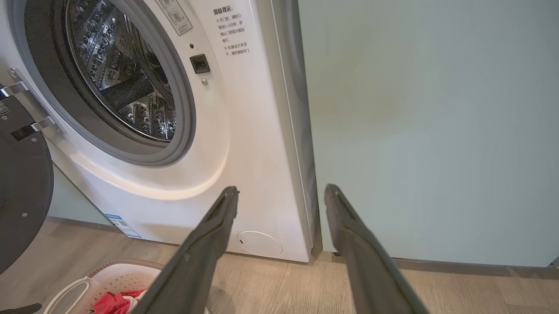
(1) Report the point-to-point distance between the spot at (86,245) and the spot at (326,133). In mm, please.
Solution: around 931 mm
(2) Find the real distance, not the image one, between the spot at (47,52) and the spot at (88,85). In mm, please.
Solution: around 94 mm
(3) quick q: the spot at (47,52) under 240 mm from the cam?
Solution: no
(4) Of the spot at (351,108) and the spot at (486,201), which one is farther from the camera?
Solution: the spot at (486,201)
